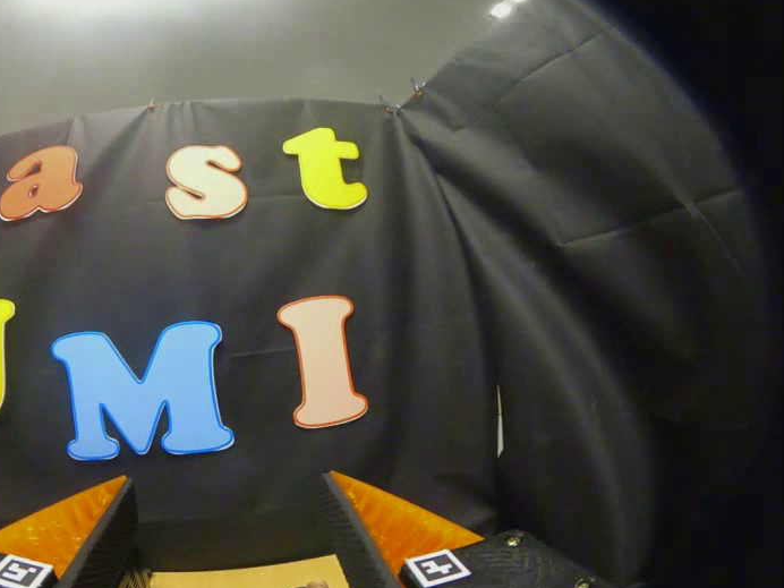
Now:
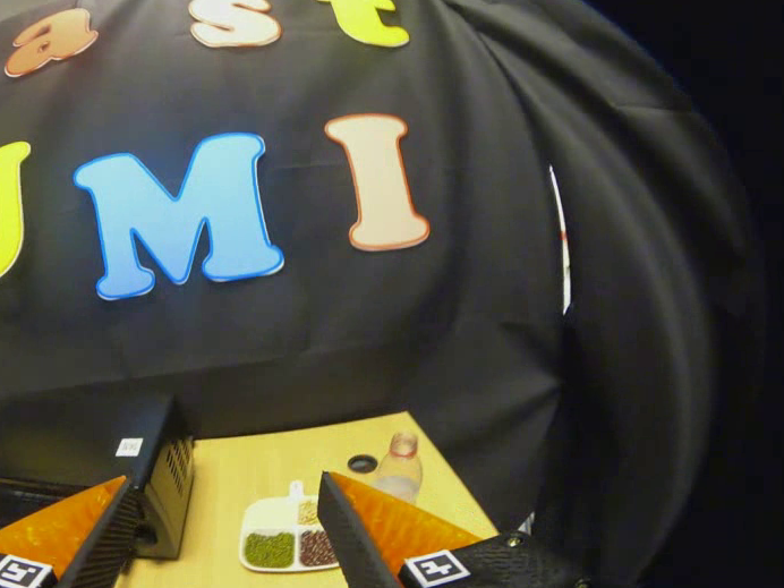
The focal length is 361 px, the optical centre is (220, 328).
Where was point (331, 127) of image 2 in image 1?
[283, 312]
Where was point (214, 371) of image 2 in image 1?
[170, 523]
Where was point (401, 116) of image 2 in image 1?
[349, 294]
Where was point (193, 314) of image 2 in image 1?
[152, 477]
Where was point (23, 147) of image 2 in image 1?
[8, 307]
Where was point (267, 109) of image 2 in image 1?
[227, 293]
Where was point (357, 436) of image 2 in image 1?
[298, 574]
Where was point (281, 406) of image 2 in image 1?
[230, 552]
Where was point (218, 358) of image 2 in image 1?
[173, 513]
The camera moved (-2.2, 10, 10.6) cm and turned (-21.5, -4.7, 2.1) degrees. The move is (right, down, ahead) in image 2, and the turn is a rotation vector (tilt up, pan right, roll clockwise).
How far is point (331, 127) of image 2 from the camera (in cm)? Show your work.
Match in image 1: (283, 312)
Lens distortion: too large to triangulate
Depth by eye ≈ 51.4 cm
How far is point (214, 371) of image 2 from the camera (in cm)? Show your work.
Match in image 1: (170, 523)
Lens distortion: too large to triangulate
Depth by eye ≈ 65.3 cm
